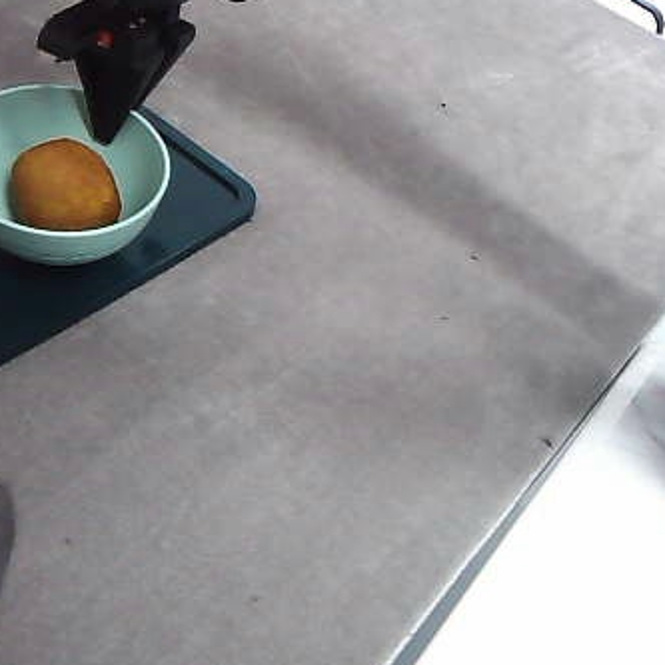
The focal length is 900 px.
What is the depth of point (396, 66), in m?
0.830
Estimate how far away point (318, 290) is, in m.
0.594
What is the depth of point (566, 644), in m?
0.465
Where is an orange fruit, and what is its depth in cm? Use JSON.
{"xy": [64, 186], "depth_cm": 52.5}
